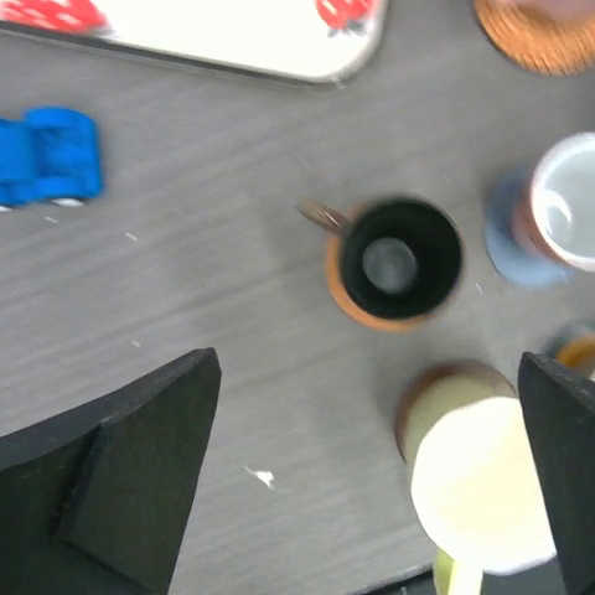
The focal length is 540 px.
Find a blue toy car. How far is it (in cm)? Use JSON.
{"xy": [14, 164], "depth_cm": 32.7}
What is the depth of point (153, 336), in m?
0.36
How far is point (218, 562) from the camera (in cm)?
36.9
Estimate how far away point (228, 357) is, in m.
0.37
